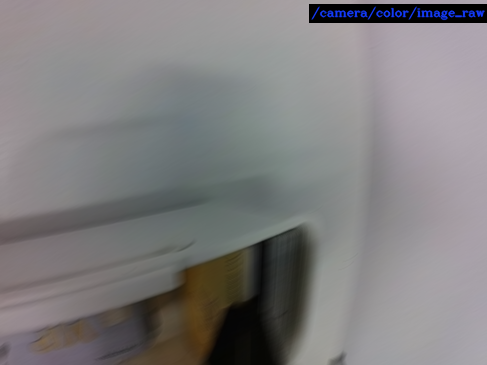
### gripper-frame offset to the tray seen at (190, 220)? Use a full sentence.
Measured from the fingertips in the gripper frame, the tray seen at (190, 220) lies 2 centimeters to the left, 2 centimeters up and 3 centimeters forward.

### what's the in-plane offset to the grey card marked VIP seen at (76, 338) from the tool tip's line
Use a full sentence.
In its own frame, the gripper should go toward the grey card marked VIP seen at (76, 338) by 7 centimeters to the left and 1 centimeter down.

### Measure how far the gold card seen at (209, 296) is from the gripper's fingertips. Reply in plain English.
Straight-line range from the fingertips to the gold card seen at (209, 296): 2 centimeters.

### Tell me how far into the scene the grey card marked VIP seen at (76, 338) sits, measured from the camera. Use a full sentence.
The camera sees the grey card marked VIP seen at (76, 338) at a depth of 8 centimeters.

